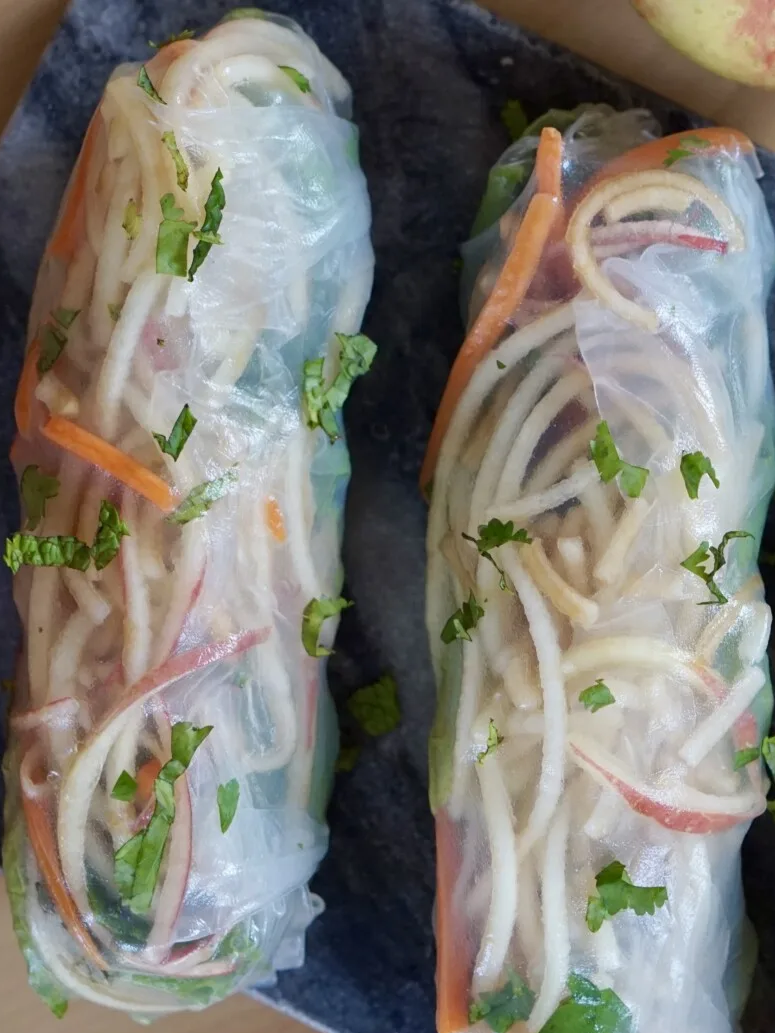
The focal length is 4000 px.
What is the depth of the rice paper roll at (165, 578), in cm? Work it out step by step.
Edge pixels: (234, 12), (140, 1018)
Physical span ≈ 15.3 cm
Span in the image = sqrt((234 - 140)^2 + (1018 - 12)^2) = 1010 px
Depth = focal length * physical span / span in the image = 4000 * 15.3 / 1010 = 60.6 cm
